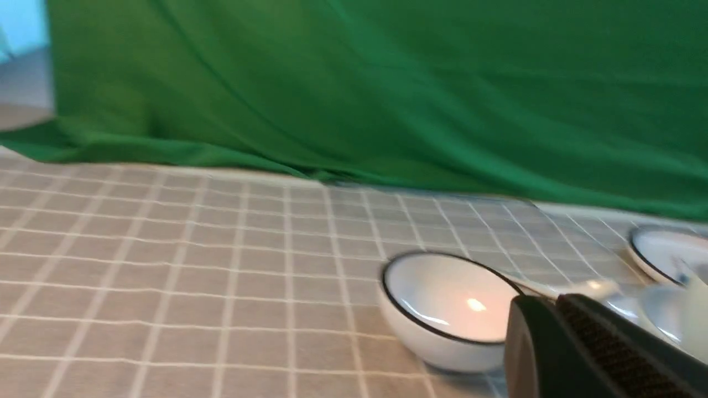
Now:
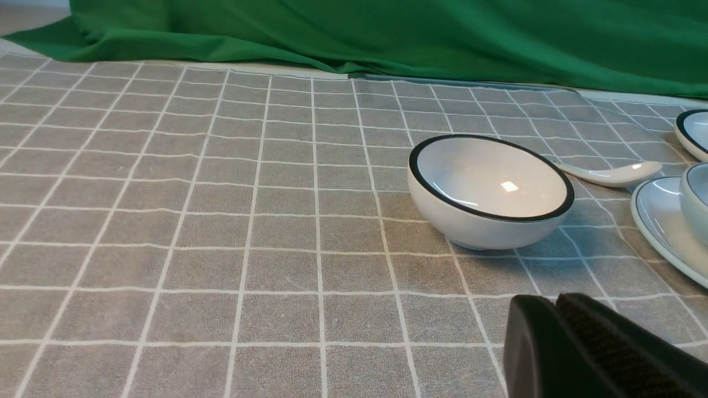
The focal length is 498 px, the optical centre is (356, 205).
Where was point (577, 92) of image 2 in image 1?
[534, 204]
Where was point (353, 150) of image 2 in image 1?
[326, 260]
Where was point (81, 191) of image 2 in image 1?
[54, 301]
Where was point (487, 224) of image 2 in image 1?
[453, 347]
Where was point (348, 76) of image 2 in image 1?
[320, 183]
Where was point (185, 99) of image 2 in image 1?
[163, 204]
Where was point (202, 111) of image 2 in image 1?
[179, 218]
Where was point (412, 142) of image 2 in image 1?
[382, 254]
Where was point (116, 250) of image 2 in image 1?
[89, 364]
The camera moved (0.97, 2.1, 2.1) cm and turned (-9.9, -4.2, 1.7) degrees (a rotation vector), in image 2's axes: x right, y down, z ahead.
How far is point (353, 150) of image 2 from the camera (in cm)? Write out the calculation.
In image 1: (326, 260)
Lens distortion: small
With the camera's turn undone = (326, 260) rotated by (9.9, 4.2, -1.7) degrees = (363, 174)
Shift in y = 174 - 150 = 24 px
Pixels from centre = 174 - 205 = -31 px
Depth = (focal length · move down - pixels from centre · move ahead) / shift = (498 · 2.1 - (-31) · 2.1) / 24 = (1045.8 - (-65.1)) / 24 = 1110.9 / 24 = 46.3 cm
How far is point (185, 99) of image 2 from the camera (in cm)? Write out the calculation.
In image 1: (163, 204)
Lens distortion: small
With the camera's turn undone = (163, 204) rotated by (9.9, 4.2, -1.7) degrees = (200, 123)
Shift in y = 123 - 99 = 24 px
Pixels from centre = 123 - 205 = -82 px
Depth = (focal length · move down - pixels from centre · move ahead) / shift = (498 · 2.1 - (-82) · 2.1) / 24 = (1045.8 - (-172.2)) / 24 = 1218 / 24 = 50.8 cm
